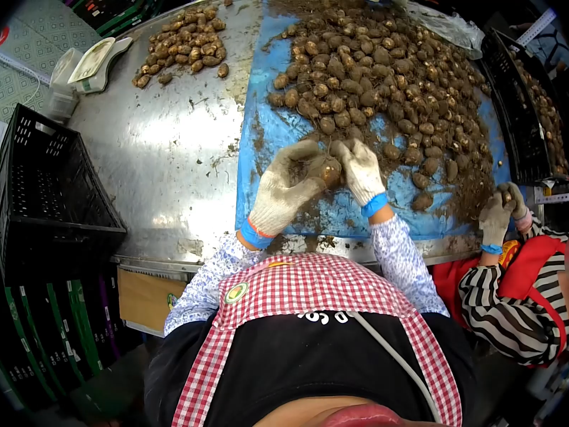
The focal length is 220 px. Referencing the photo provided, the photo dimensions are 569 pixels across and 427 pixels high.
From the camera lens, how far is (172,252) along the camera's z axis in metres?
0.541

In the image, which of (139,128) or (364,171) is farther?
(139,128)

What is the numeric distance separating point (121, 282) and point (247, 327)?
92.8cm

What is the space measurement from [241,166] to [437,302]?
50.9 centimetres

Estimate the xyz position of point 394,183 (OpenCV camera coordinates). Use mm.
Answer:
(283, -76, 511)

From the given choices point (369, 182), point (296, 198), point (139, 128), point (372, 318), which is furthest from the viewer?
point (139, 128)

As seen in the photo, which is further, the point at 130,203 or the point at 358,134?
the point at 130,203

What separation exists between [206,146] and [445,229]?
2.296 feet

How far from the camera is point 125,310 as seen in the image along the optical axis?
0.781 m

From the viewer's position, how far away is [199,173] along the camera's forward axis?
1.797 ft

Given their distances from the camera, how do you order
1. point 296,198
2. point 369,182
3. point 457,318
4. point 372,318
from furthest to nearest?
point 457,318 → point 369,182 → point 296,198 → point 372,318

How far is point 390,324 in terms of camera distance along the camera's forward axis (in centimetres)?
19.3

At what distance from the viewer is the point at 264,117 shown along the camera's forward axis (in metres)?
0.538

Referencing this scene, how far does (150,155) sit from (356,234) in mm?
629

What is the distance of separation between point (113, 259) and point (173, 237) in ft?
0.842

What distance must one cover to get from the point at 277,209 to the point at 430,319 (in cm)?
26.0

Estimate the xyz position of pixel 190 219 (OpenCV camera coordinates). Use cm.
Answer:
(-24.6, 1.5, 53.9)

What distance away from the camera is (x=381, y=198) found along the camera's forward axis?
1.148ft

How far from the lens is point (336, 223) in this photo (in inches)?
20.33

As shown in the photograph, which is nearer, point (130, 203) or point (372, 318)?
point (372, 318)

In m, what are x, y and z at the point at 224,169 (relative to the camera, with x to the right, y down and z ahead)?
(-0.153, -0.113, 0.542)

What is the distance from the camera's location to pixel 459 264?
0.509 metres

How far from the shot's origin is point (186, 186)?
0.549m
